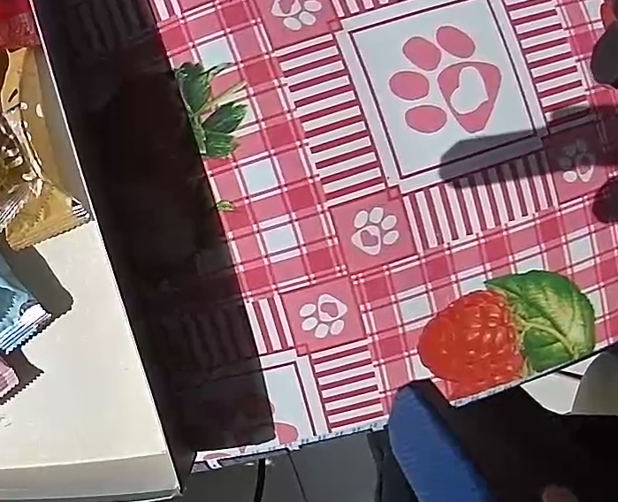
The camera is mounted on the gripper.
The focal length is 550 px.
* **the tray range from camera (centimetres):** 23.1
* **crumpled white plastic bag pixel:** not in frame
* **the gold packet seen at x=33, y=157 / the point at x=348, y=6 distance (centimetres):** 14.4
* **light blue packet (x, y):** x=16, y=308
* **the point at x=378, y=239 observed depth (centimetres):** 22.4
* **camera-to-point at x=110, y=239 distance (centimetres):** 20.0
